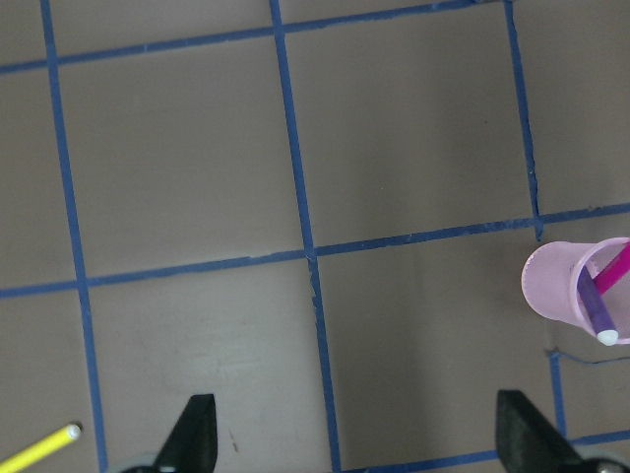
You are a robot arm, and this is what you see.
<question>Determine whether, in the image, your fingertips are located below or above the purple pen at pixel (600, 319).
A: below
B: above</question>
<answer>A</answer>
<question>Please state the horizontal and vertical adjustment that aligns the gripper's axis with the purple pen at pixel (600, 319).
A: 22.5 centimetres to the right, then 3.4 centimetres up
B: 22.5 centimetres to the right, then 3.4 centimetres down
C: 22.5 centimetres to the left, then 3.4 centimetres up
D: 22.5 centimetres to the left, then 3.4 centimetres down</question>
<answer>B</answer>
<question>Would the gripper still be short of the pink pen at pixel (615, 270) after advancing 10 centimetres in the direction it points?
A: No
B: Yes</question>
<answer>B</answer>
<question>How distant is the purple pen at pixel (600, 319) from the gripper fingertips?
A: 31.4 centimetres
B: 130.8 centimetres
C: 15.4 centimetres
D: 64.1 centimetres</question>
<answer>A</answer>
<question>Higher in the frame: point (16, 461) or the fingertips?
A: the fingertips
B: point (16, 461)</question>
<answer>A</answer>
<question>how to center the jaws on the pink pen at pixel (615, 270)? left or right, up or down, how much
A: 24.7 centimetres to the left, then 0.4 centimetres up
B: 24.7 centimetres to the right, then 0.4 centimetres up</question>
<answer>B</answer>
